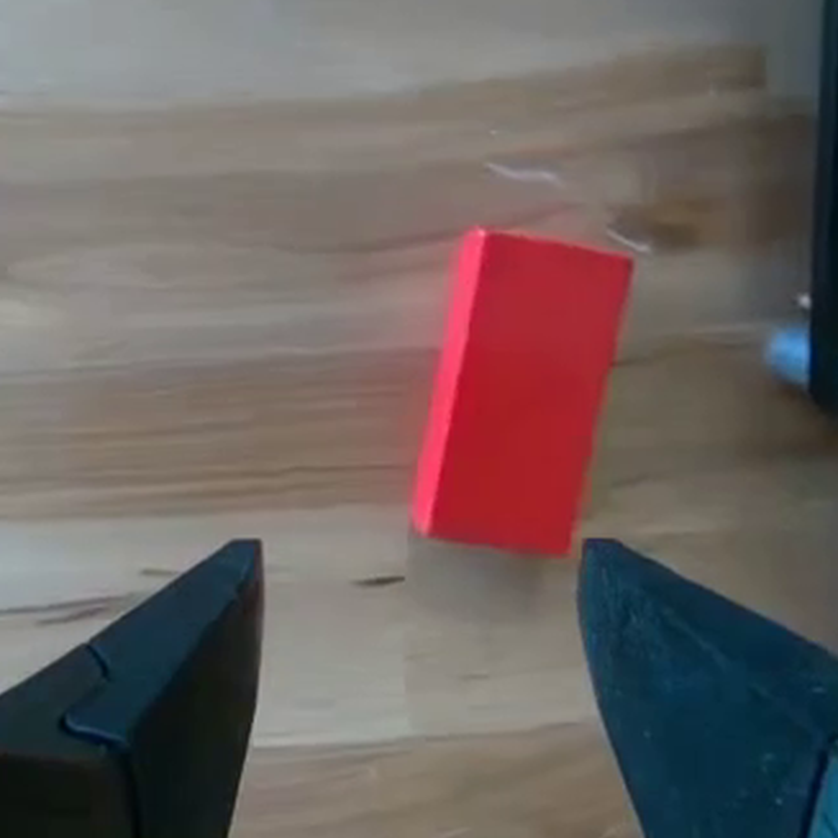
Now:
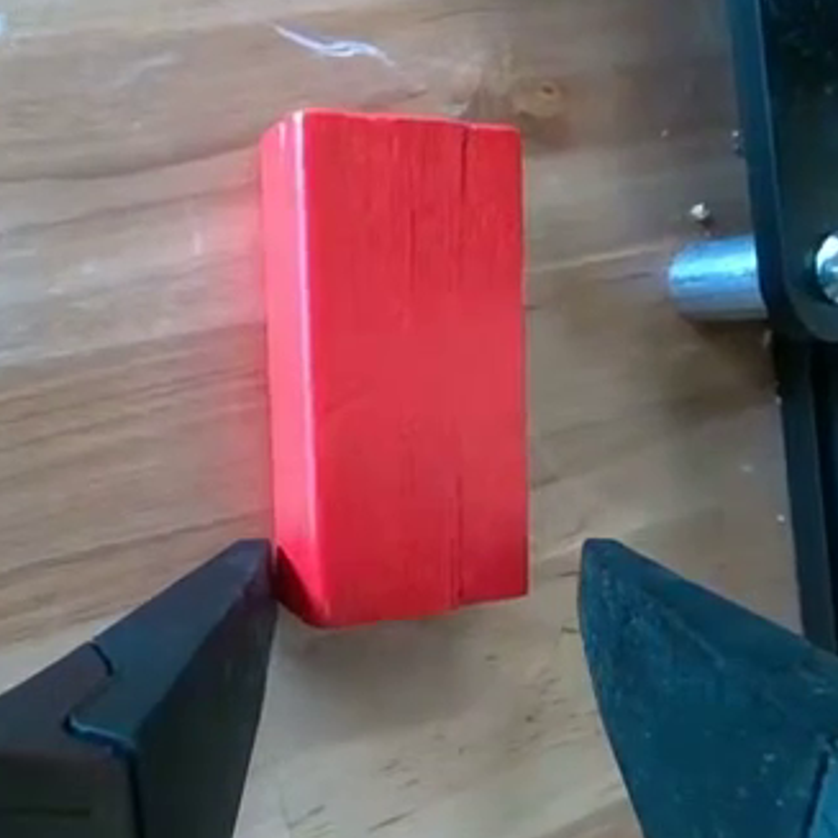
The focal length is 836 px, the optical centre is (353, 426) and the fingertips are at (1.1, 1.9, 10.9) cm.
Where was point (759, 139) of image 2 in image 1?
[819, 269]
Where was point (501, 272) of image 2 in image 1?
[598, 346]
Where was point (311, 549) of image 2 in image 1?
[432, 493]
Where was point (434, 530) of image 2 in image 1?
[515, 499]
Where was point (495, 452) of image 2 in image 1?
[565, 458]
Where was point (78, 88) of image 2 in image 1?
[349, 197]
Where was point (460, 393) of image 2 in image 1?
[551, 411]
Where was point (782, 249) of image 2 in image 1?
[824, 352]
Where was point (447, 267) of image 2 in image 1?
[560, 338]
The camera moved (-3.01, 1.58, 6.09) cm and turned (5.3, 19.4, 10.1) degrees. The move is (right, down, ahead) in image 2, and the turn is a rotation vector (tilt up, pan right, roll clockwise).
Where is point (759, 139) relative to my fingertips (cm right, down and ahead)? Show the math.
Match in image 1: (819, 269)
Lens distortion: small
With the camera's turn undone = (819, 269) rotated by (-5.3, -19.4, -10.1) degrees = (471, 315)
Shift in x = 471 - 759 = -288 px
Pixels from centre = 471 - 353 = 118 px
Depth = (focal length * move right - pixels from centre * move ahead) / shift = (836 * (-3.01) - 118 * 6.09) / (-288) = (-2516.36 - 718.62) / (-288) = -3234.98 / (-288) = 11.2 cm
Right of the camera = (x - centre x) * depth / focal length = (759 - 353) * 11.2 / 836 = 5.4 cm
Down from the camera = (y - centre y) * depth / focal length = (139 - 426) * 11.2 / 836 = -3.8 cm
From the fingertips = (right, down, depth) - fingertips = (5.4, -3.8, 11.2) - (1.1, 1.9, 10.9) = (4.3, -5.7, 0.3) cm
Would the fingertips close on that exact spot? no
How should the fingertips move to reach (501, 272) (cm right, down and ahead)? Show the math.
Match in image 1: (598, 346)
Lens distortion: small
With the camera's turn undone = (598, 346) rotated by (-5.3, -19.4, -10.1) degrees = (299, 410)
Shift in x = 299 - 501 = -202 px
Pixels from centre = 299 - 353 = -54 px
Depth = (focal length * move right - pixels from centre * move ahead) / shift = (836 * (-3.01) - (-54) * 6.09) / (-202) = (-2516.36 - (-328.86)) / (-202) = -2187.5 / (-202) = 10.8 cm
Right of the camera = (x - centre x) * depth / focal length = (501 - 353) * 10.8 / 836 = 1.9 cm
Down from the camera = (y - centre y) * depth / focal length = (272 - 426) * 10.8 / 836 = -2.0 cm
From the fingertips = (right, down, depth) - fingertips = (1.9, -2.0, 10.8) - (1.1, 1.9, 10.9) = (0.8, -3.9, -0.1) cm
Would the fingertips close on that exact spot? no
